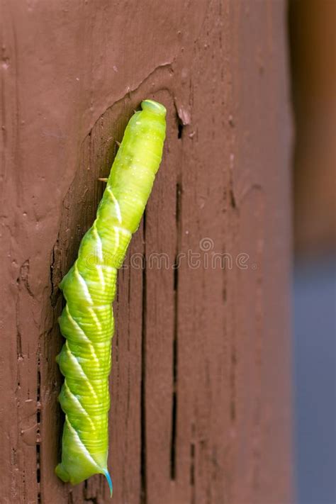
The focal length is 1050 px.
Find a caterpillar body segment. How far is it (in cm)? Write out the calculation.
Position in the image: (98, 295)
Edges: (67, 480), (147, 100)
Size in the image = √((147 − 67)² + (480 − 100)²) = 388 px
Actual size ≈ 7.2 cm
Depth = focal length × actual size / size in the image = 1050 × 7.2 / 388 = 19.5 cm
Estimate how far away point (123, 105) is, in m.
0.20
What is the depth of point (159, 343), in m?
0.22
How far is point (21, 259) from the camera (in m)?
0.19
